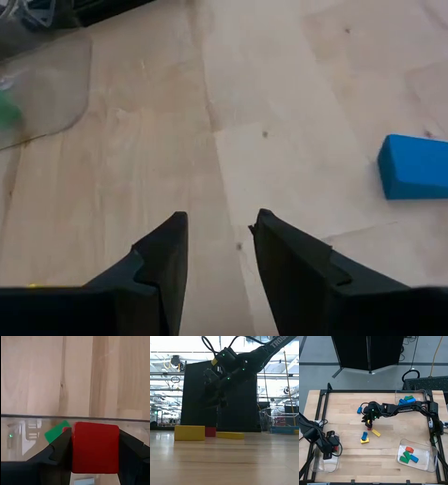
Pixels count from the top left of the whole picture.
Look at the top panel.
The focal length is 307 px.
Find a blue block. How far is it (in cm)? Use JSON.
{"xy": [437, 169], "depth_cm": 16.1}
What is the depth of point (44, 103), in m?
0.322
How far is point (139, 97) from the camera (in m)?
0.284
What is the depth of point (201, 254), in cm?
19.5
